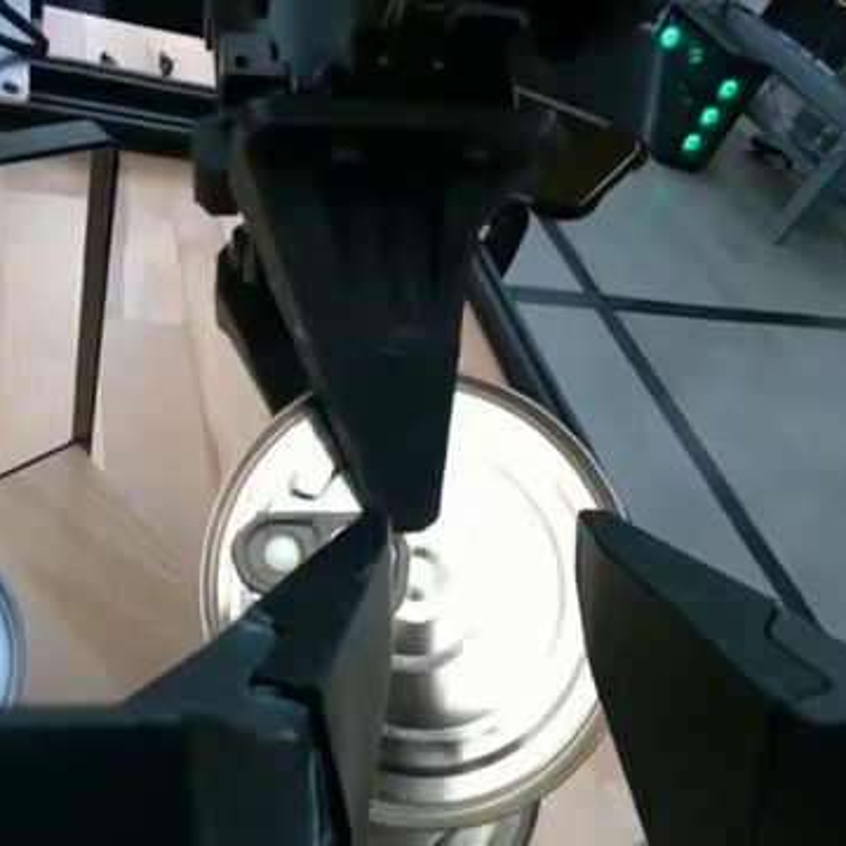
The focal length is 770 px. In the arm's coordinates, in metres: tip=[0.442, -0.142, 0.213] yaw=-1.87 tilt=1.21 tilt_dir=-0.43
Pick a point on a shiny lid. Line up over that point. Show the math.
Shiny lid: pixel (419, 565)
Going straight down, the gripper lands: below the picture
Error right in the picture ≈ 0.006 m
Error up in the picture ≈ 0.026 m
Picture right, in the arm's axes = (cos(yaw), sin(yaw)) = (cos(-1.87), sin(-1.87)) = (-0.295, -0.956)
Picture up, in the arm's axes = (-sin(yaw), cos(yaw)) = (0.956, -0.295)
Move = error right * picture right + error up * picture up = 0.006 * (-0.295, -0.956) + 0.026 * (0.956, -0.295) = (0.023, -0.013) m
Target = tip + move = (0.442, -0.142) + (0.023, -0.013) = (0.465, -0.155) m
Length of the move = sqrt(0.023^2 + (-0.013)^2) = 0.026 m
Lined up before the move (within 0.02 m)? 0.026 >= 0.02, so no
